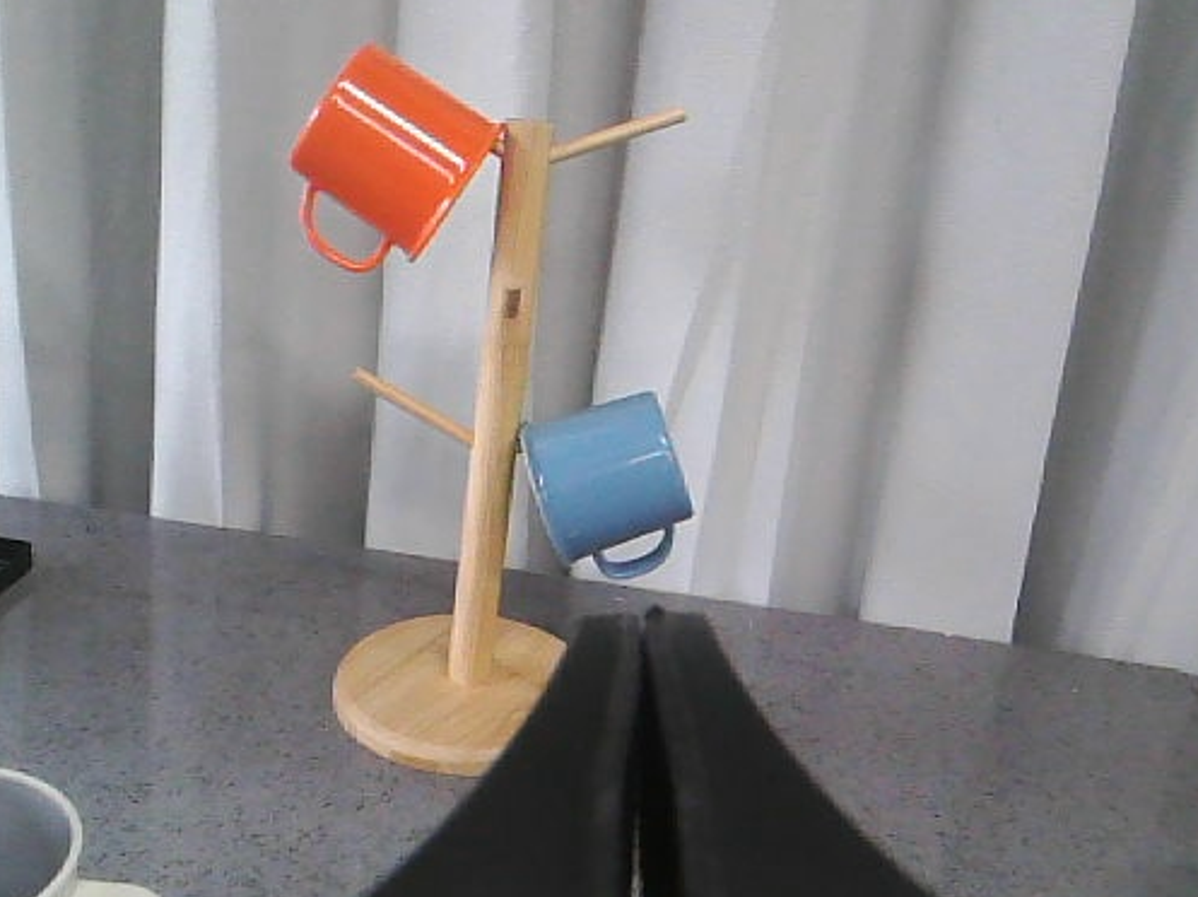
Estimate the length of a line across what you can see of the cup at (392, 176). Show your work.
Real size ≈ 6.8 cm
Edges: (309, 121), (445, 212)
Apparent size = sqrt((445 - 309)^2 + (212 - 121)^2) = 164 px
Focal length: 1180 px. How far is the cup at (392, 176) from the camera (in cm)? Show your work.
Depth = focal length * real size / apparent size = 1180 * 6.8 / 164 = 48.9 cm
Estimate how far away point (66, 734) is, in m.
0.528
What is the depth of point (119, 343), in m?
0.740
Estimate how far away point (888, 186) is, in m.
0.673
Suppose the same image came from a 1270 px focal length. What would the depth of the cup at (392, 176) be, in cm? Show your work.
Depth = focal length * real size / apparent size = 1270 * 6.8 / 164 = 52.7 cm
